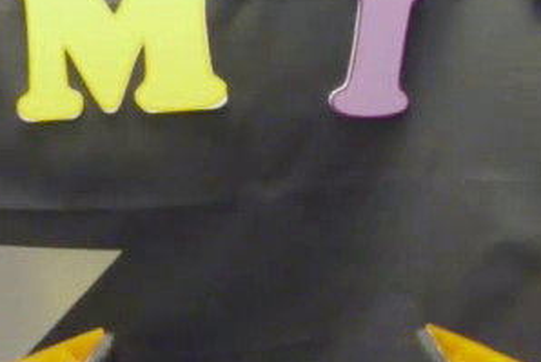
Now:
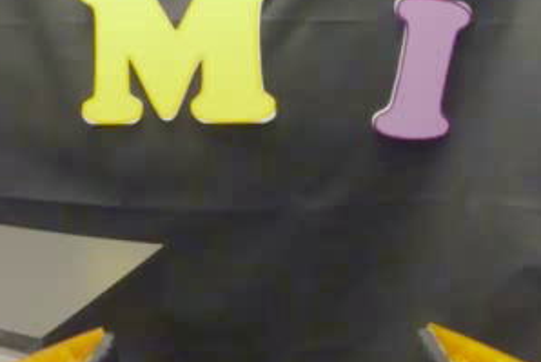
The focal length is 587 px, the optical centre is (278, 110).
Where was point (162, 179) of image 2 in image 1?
[108, 176]
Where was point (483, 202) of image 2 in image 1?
[450, 178]
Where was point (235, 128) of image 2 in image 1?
[183, 116]
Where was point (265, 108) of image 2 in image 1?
[215, 93]
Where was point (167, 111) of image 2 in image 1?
[110, 103]
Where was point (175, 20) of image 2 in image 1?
[112, 5]
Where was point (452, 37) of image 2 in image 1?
[408, 8]
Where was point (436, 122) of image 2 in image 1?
[396, 98]
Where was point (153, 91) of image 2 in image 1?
[93, 82]
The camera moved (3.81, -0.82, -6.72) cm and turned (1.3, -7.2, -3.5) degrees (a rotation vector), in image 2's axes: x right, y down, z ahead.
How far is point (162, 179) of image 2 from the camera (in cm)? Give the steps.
Same point in image 1: (108, 176)
Lens distortion: too large to triangulate
Estimated depth ≈ 102.3 cm
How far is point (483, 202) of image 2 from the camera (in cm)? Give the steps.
Same point in image 1: (450, 178)
Lens distortion: too large to triangulate
Estimated depth ≈ 97.4 cm
